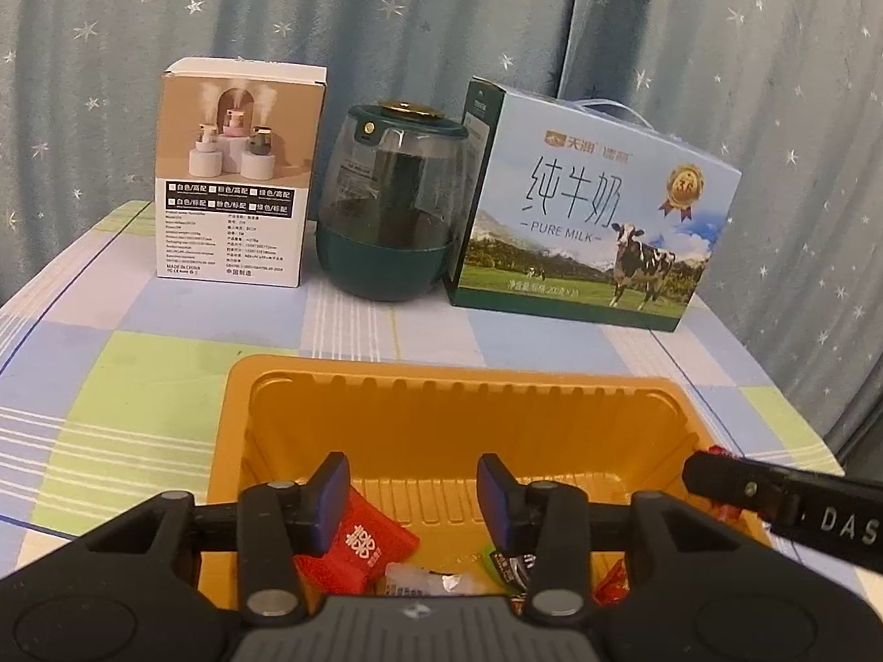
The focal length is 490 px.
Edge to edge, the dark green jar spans 12.1 centimeters.
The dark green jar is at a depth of 38.5 centimeters.
